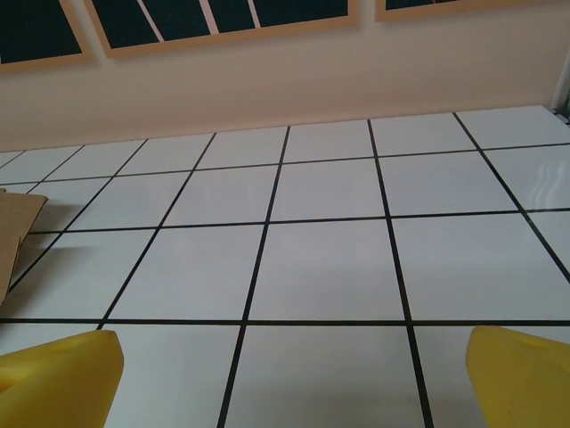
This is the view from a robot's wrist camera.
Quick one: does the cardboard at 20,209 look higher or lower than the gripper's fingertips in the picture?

higher

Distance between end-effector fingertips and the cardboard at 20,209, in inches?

13 in

